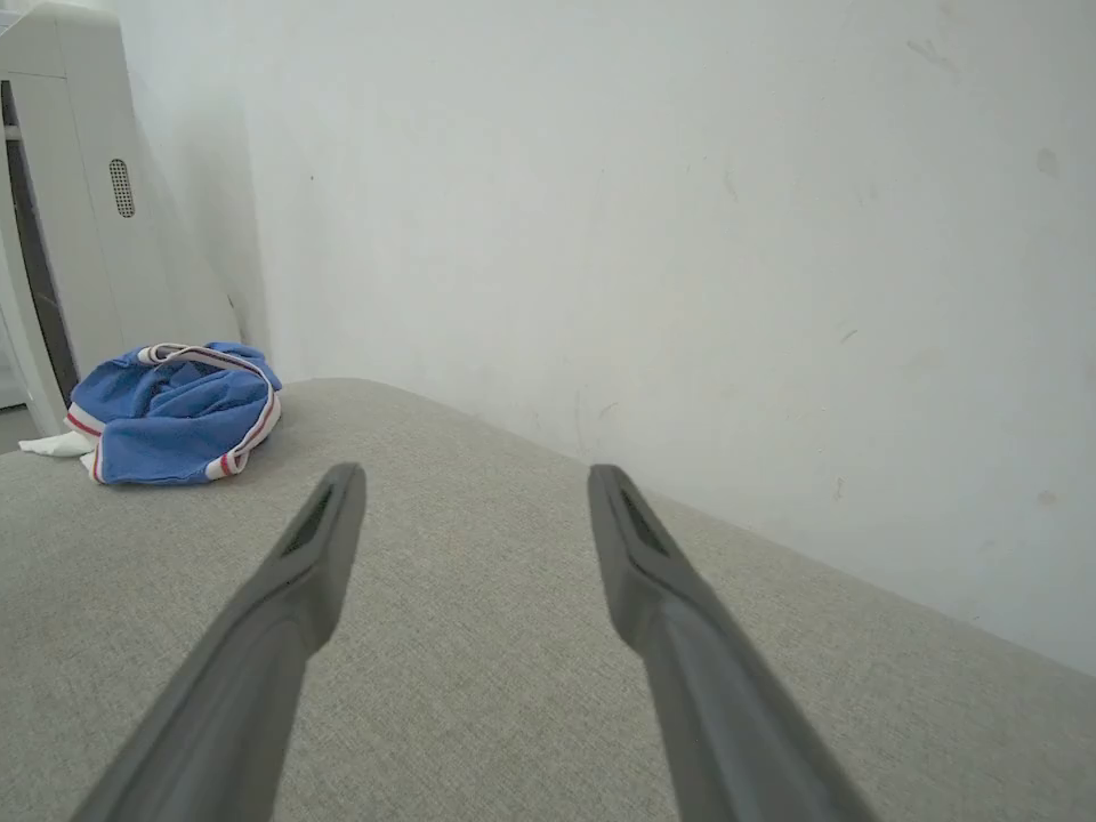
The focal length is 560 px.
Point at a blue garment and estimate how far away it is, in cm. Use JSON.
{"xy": [176, 403], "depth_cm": 39.9}
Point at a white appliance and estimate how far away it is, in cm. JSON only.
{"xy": [58, 203], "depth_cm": 80.3}
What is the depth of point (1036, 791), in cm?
20.4
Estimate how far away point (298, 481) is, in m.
0.390
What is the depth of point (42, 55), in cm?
73.5
